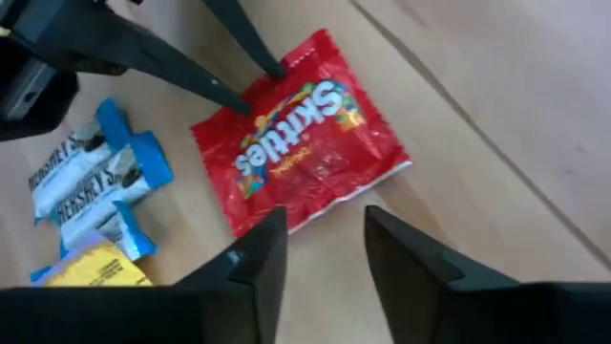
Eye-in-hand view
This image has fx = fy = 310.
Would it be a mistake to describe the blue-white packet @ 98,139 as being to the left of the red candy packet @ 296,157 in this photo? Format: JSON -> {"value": "no"}
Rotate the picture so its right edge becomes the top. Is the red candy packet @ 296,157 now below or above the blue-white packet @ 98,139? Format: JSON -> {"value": "above"}
